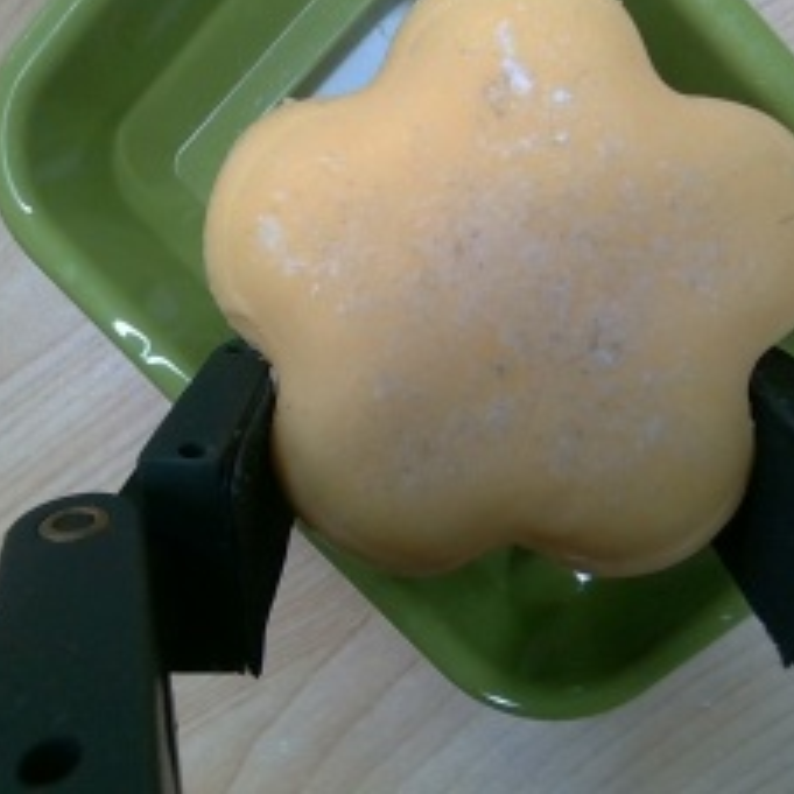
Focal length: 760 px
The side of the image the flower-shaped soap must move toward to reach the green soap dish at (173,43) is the left.
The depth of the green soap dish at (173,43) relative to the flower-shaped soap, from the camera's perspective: farther.
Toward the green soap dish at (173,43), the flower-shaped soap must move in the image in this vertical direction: up.
